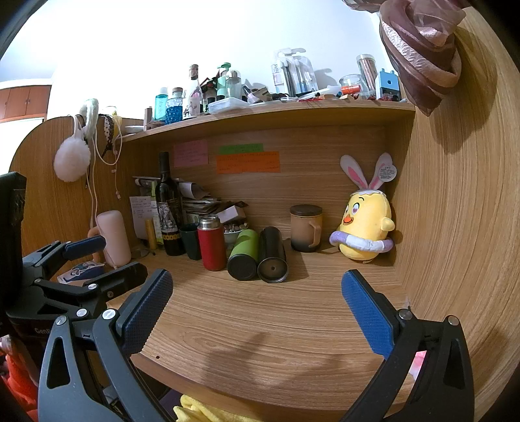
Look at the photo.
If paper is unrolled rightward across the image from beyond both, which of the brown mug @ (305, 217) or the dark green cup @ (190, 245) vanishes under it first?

the dark green cup

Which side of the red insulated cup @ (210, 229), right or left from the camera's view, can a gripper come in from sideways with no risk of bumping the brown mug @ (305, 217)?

left

